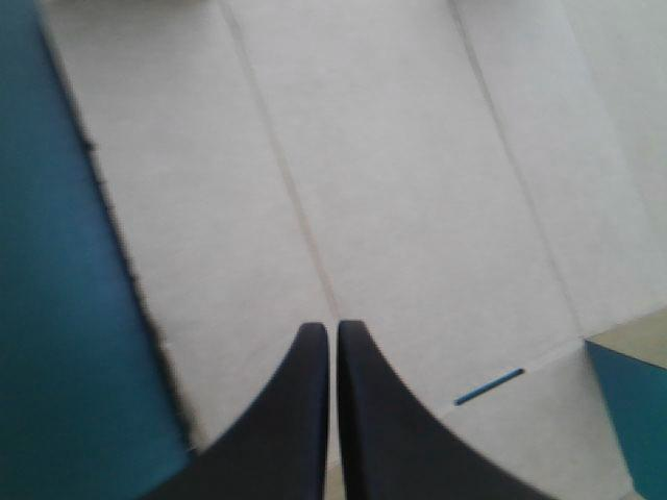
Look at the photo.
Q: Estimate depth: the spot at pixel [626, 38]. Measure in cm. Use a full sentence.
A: The range from the camera to the spot at pixel [626, 38] is 45.3 cm.
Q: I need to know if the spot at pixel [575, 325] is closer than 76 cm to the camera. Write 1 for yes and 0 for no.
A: 1
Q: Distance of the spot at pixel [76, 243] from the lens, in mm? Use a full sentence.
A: The depth of the spot at pixel [76, 243] is 262 mm.
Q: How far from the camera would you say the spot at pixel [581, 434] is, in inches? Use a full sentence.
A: From where the picture was taken, the spot at pixel [581, 434] is about 13.9 in away.
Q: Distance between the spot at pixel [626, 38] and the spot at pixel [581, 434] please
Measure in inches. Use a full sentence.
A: The 3D distance between the spot at pixel [626, 38] and the spot at pixel [581, 434] comes to 13.1 in.
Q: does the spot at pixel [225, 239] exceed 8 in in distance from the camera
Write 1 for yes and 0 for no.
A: 1
